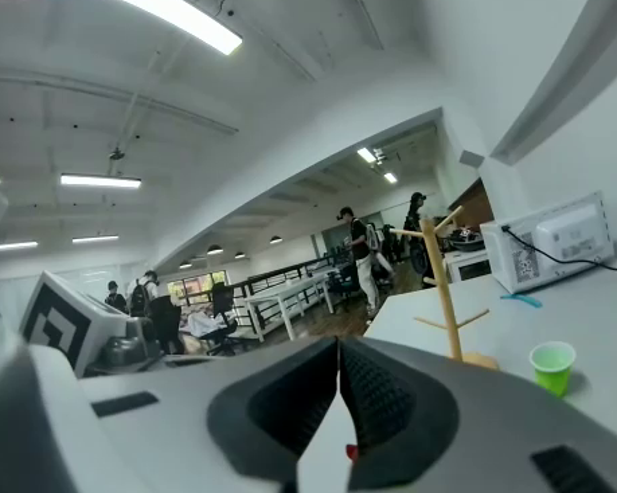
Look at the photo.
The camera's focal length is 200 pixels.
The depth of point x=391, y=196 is 4757 millimetres.
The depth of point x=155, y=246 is 5154 millimetres.
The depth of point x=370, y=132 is 1902 millimetres.
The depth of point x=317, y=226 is 4924 millimetres.
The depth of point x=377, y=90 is 1775 millimetres.
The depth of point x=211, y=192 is 3427 millimetres.
